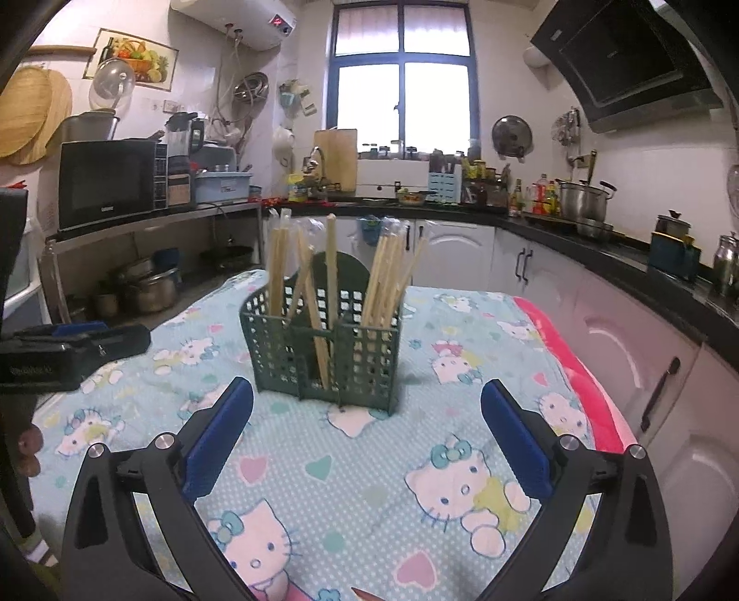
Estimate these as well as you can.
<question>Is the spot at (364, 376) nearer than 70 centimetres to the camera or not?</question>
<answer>Yep</answer>
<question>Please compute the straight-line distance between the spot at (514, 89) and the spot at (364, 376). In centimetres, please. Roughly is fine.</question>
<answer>222 centimetres</answer>
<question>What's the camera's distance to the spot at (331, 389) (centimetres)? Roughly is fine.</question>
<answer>31 centimetres</answer>
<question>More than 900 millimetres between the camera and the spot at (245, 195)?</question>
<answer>Yep</answer>
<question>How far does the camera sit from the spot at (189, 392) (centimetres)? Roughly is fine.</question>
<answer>31 centimetres</answer>
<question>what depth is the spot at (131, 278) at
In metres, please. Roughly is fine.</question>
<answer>0.79 metres</answer>
